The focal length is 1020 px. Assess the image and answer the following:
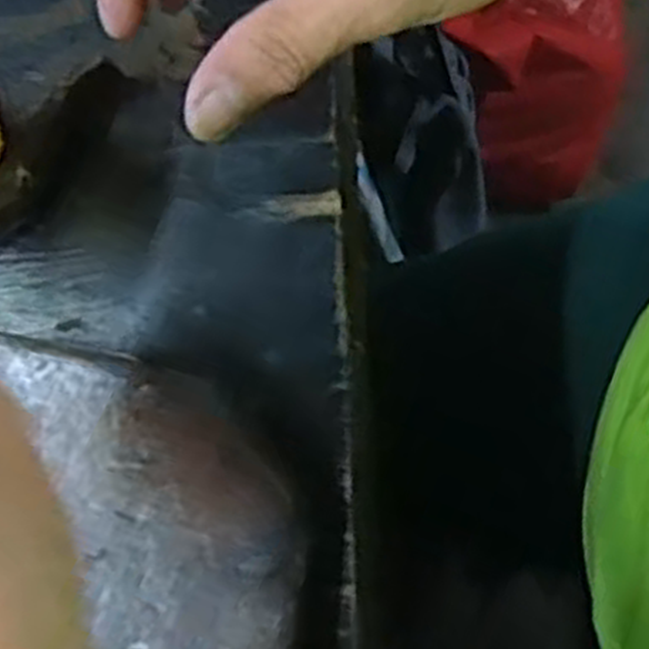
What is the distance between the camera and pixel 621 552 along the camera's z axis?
38.5cm

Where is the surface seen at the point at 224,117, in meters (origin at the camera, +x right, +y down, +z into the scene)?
(-0.025, -0.054, 0.268)

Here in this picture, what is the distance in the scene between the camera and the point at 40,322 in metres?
0.373

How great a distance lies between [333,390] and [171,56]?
135 millimetres

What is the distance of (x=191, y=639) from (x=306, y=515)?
0.161ft

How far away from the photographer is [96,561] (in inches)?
13.39

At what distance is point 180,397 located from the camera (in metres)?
0.348

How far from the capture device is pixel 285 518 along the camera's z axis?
0.337 meters

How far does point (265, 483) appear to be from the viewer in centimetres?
34.1

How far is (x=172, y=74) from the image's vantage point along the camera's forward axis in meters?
0.377

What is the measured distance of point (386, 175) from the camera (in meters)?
0.792

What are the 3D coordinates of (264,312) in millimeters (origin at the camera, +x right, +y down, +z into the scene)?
(-20, -5, 362)

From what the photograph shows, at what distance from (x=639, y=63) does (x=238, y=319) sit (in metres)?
0.857

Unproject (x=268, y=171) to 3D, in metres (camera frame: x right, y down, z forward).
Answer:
(-0.019, -0.055, 0.367)

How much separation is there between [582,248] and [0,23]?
0.260 m

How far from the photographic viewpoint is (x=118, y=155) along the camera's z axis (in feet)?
1.235
